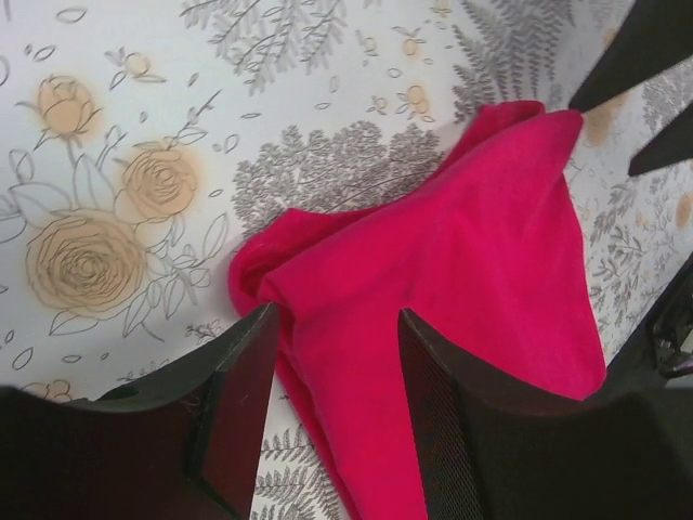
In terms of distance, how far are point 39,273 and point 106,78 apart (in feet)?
0.242

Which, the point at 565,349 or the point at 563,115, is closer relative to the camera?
the point at 563,115

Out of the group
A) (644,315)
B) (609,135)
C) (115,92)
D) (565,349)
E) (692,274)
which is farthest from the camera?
(692,274)

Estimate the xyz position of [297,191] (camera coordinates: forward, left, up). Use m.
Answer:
(0.200, 0.019, 0.034)

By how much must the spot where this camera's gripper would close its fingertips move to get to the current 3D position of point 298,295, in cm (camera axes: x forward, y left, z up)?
(2.0, 1.4, 0.6)

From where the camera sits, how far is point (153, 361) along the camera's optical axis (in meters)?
0.176

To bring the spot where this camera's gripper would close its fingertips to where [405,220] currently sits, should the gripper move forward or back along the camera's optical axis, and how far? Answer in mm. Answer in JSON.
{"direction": "forward", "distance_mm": 41}

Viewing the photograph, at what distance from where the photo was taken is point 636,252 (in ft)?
1.349

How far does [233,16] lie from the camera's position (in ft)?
0.564

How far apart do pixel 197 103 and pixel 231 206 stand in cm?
4.3

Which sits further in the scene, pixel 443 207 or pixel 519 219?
pixel 519 219

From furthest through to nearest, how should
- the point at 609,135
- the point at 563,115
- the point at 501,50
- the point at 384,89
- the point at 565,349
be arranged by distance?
the point at 609,135 → the point at 565,349 → the point at 501,50 → the point at 563,115 → the point at 384,89

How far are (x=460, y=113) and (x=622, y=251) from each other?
25.2 centimetres

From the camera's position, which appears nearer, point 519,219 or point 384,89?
point 384,89

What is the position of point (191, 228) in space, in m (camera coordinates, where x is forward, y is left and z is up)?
(0.176, 0.061, 0.015)

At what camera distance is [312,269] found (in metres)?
0.172

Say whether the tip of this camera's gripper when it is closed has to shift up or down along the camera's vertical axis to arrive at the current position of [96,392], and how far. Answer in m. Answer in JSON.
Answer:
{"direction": "down", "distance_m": 0.033}

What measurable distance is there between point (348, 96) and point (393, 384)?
0.146 m

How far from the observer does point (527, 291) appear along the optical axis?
264mm

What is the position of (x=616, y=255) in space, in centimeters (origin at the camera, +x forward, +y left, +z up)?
(38.9, -25.8, 0.8)

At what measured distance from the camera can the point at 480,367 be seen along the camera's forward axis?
0.090 meters

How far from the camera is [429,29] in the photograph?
22.8 centimetres

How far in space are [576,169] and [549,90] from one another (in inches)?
2.76

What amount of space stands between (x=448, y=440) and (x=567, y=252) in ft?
0.792

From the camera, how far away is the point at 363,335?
0.655 feet

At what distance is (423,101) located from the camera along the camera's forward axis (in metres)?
0.234

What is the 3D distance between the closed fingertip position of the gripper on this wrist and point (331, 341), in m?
0.045
